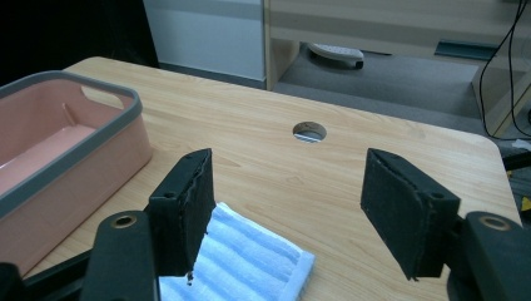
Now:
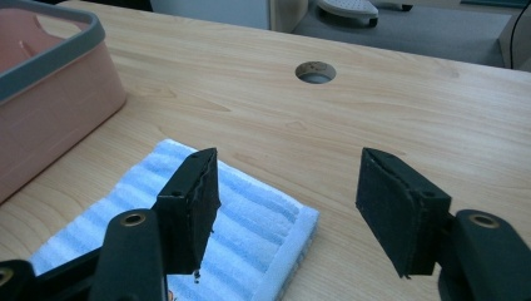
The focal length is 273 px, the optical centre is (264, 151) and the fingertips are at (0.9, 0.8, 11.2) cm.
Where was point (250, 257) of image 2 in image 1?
[263, 292]
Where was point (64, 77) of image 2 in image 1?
[112, 144]
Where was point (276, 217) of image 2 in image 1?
[282, 260]
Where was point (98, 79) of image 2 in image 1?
[134, 142]
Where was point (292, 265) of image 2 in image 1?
[295, 297]
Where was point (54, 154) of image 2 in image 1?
[96, 205]
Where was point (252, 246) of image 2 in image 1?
[264, 283]
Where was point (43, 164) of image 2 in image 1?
[87, 213]
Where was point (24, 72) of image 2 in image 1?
[87, 145]
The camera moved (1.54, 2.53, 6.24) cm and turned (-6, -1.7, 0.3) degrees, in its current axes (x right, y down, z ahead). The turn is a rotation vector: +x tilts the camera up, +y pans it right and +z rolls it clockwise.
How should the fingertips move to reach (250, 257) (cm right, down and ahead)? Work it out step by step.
In image 1: (263, 292)
Lens distortion: small
With the camera's turn undone = (263, 292) rotated by (6, 1.7, -0.3) degrees = (272, 258)
Disparity in x = 272 - 250 = 22 px
Pixels from centre = 272 - 264 = 8 px
Depth = (focal length * move right - pixels from centre * move ahead) / disparity = (273 * 1.54 - 8 * 6.24) / 22 = (420.42 - 49.92) / 22 = 370.5 / 22 = 16.8 cm
Right of the camera = (x - centre x) * depth / focal length = (250 - 264) * 16.8 / 273 = -0.9 cm
Down from the camera = (y - centre y) * depth / focal length = (257 - 151) * 16.8 / 273 = 6.5 cm
Offset = (right, down, depth) - fingertips = (-0.9, 6.5, 16.8) - (0.9, 0.8, 11.2) = (-1.8, 5.7, 5.6) cm
If I closed now, would that point be between the fingertips? no
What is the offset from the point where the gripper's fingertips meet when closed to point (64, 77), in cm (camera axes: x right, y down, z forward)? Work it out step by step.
In image 1: (112, 144)
Lens distortion: small
With the camera's turn undone = (112, 144) rotated by (6, 1.7, -0.3) degrees = (121, 116)
Disparity in x = 121 - 64 = 57 px
Pixels from centre = 121 - 264 = -143 px
Depth = (focal length * move right - pixels from centre * move ahead) / disparity = (273 * 1.54 - (-143) * 6.24) / 57 = (420.42 - (-892.32)) / 57 = 1312.74 / 57 = 23.0 cm
Right of the camera ≈ -17.1 cm
Down from the camera ≈ -6.3 cm
Offset = (right, down, depth) - fingertips = (-17.1, -6.3, 23.0) - (0.9, 0.8, 11.2) = (-18.0, -7.1, 11.8) cm
If I closed now, would that point be between the fingertips? no
